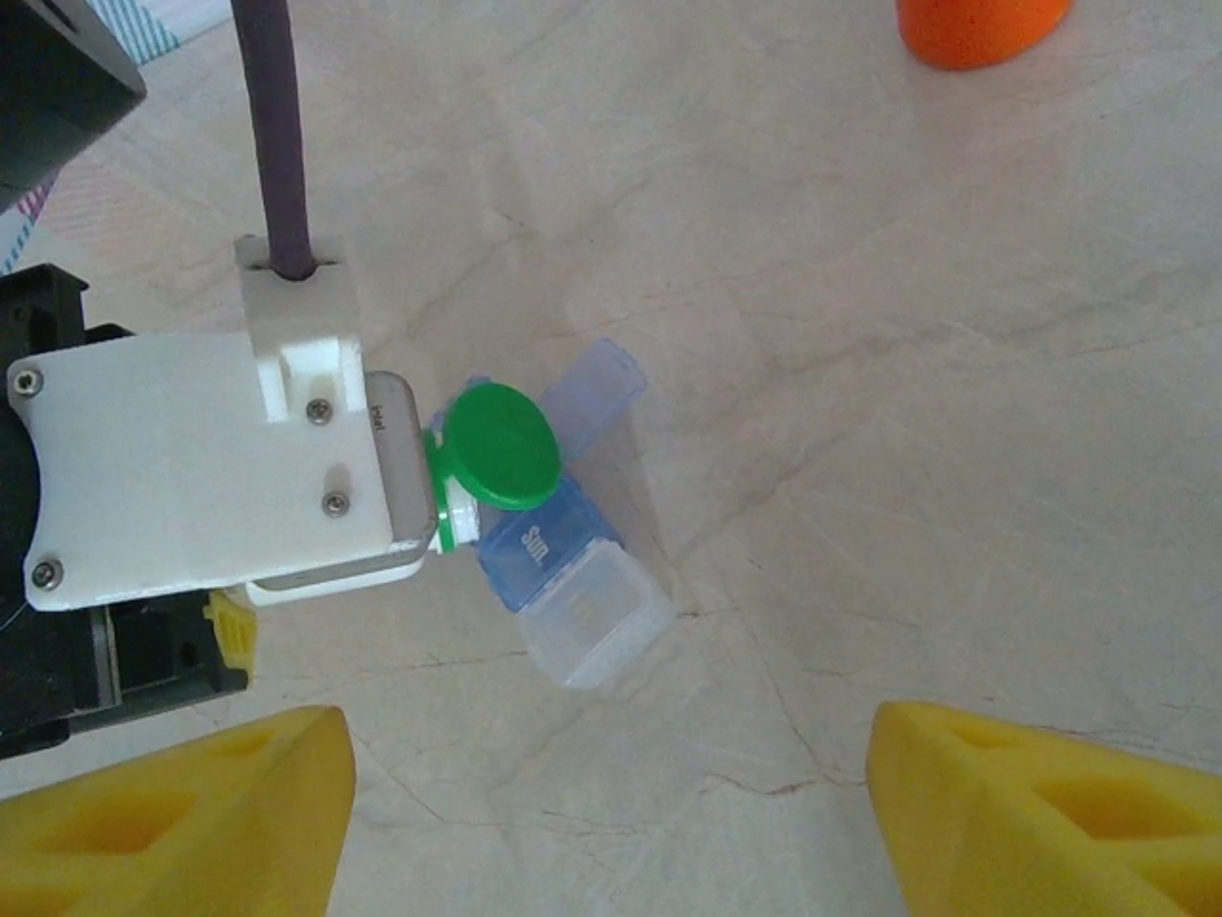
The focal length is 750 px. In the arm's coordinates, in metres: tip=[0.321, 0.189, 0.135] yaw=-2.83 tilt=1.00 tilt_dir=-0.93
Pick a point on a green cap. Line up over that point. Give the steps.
Green cap: at (499, 440)
Spot straight below the gripper: (829, 786)
Gap right in the image ≈ -0.063 m
Gap up in the image ≈ 0.086 m
Image right, in the arm's axes = (cos(yaw), sin(yaw)) = (cos(-2.83), sin(-2.83)) = (-0.952, -0.307)
Image up, in the arm's axes = (-sin(yaw), cos(yaw)) = (0.307, -0.952)
Move = gap right · image right + gap up · image up = -0.063 · (-0.952, -0.307) + 0.086 · (0.307, -0.952) = (0.086, -0.063) m
Target = tip + move = (0.321, 0.189) + (0.086, -0.063) = (0.407, 0.126) m
Length of the move = √(0.086² + (-0.063)²) = 0.107 m
Lined up to begin with (within 0.02 m)? 0.107 ≥ 0.02, so no
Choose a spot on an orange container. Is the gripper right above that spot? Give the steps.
Orange container: at (948, 33)
Spot straight below the gripper: (829, 786)
Gap right in the image ≈ 0.075 m
Gap up in the image ≈ 0.219 m
Image right, in the arm's axes = (cos(yaw), sin(yaw)) = (cos(-2.83), sin(-2.83)) = (-0.952, -0.307)
Image up, in the arm's axes = (-sin(yaw), cos(yaw)) = (0.307, -0.952)
Move = gap right · image right + gap up · image up = 0.075 · (-0.952, -0.307) + 0.219 · (0.307, -0.952) = (-0.004, -0.232) m
Target = tip + move = (0.321, 0.189) + (-0.004, -0.232) = (0.317, -0.043) m
Length of the move = √((-0.004)² + (-0.232)²) = 0.232 m
Lined up (within 0.02 m)? 0.232 ≥ 0.02, so no
